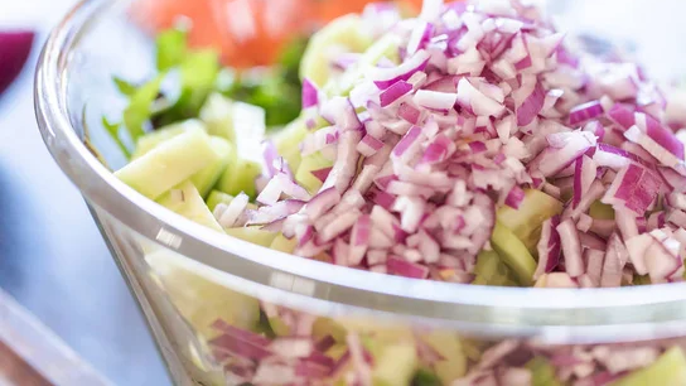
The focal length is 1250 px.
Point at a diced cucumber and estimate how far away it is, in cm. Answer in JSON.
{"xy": [201, 294], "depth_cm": 22.2}
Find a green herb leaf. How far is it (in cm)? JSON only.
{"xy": [191, 87], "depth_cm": 33.7}
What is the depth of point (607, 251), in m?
0.233
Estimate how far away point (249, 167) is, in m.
0.271
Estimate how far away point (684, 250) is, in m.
0.233
